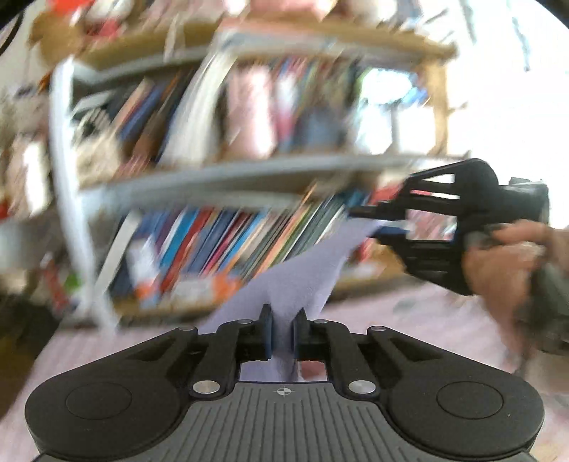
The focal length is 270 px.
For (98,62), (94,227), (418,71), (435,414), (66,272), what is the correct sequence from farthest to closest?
(66,272) > (94,227) > (418,71) > (98,62) > (435,414)

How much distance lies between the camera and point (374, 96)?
1.475ft

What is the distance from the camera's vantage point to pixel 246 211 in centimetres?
56.1

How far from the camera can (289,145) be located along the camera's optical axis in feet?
1.60

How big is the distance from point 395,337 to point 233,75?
1.578 feet

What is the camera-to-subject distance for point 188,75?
1.457 feet

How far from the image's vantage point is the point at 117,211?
662 millimetres

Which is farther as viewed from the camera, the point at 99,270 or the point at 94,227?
the point at 94,227

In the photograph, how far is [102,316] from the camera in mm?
485

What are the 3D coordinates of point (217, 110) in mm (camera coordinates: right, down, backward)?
(-125, -246, -429)

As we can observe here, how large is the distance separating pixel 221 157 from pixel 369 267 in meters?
0.42

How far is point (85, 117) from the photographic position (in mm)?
384

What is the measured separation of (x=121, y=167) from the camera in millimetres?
438

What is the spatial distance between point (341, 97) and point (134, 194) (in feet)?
1.97

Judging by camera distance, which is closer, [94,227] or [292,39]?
[292,39]

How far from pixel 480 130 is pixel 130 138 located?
0.86 meters

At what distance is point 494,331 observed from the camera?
1.262ft

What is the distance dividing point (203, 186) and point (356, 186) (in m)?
0.39

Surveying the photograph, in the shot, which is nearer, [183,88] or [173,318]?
[183,88]

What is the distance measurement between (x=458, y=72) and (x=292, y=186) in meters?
0.56

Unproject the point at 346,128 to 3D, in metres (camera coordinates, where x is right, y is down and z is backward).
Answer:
(0.117, -0.225, -0.466)

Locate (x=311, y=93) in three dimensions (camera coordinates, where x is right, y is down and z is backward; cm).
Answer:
(5.4, -31.5, -48.8)

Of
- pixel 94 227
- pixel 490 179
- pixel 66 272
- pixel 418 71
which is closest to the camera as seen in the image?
pixel 490 179
